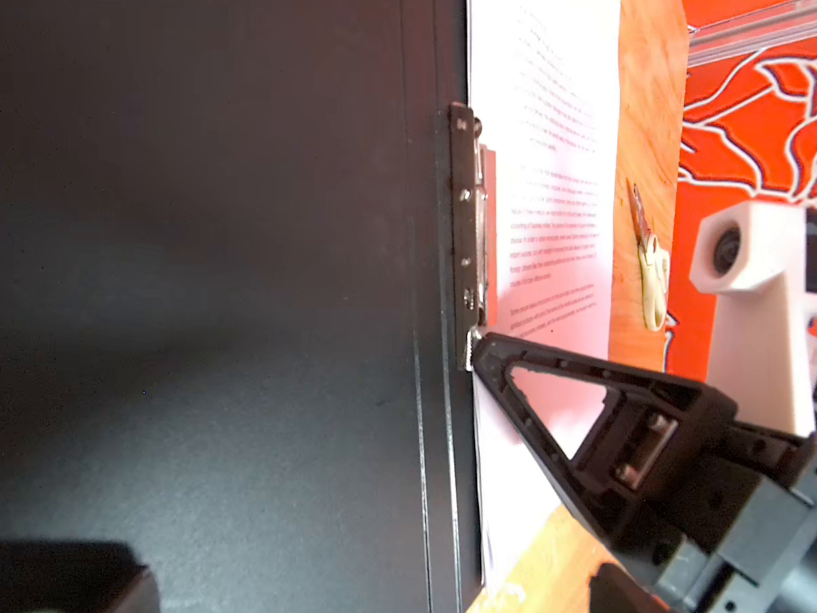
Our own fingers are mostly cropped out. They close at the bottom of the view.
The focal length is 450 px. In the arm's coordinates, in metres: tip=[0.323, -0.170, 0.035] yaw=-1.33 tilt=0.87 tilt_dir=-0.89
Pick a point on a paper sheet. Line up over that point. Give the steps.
Paper sheet: at (542, 1)
Going straight down, the gripper lands at: (259, 528)
Gap right in the picture ≈ 0.179 m
Gap up in the picture ≈ 0.188 m
Picture right, in the arm's axes = (cos(yaw), sin(yaw)) = (cos(-1.33), sin(-1.33)) = (0.238, -0.971)
Picture up, in the arm's axes = (-sin(yaw), cos(yaw)) = (0.971, 0.238)
Move = gap right * picture right + gap up * picture up = 0.179 * (0.238, -0.971) + 0.188 * (0.971, 0.238) = (0.225, -0.129) m
Goal = tip + move = (0.323, -0.170) + (0.225, -0.129) = (0.548, -0.299) m
Length of the move = sqrt(0.225^2 + (-0.129)^2) = 0.259 m
Already lined up (within 0.02 m)? 0.259 >= 0.02, so no
